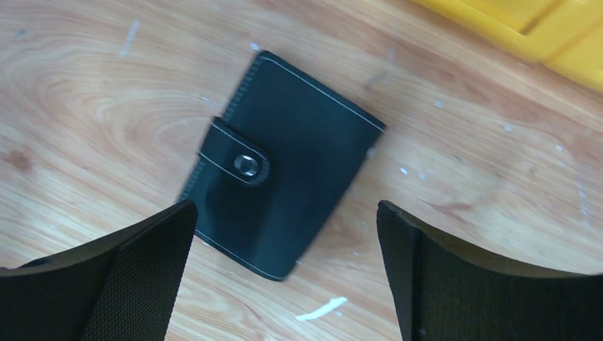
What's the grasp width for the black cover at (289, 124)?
3.0 in
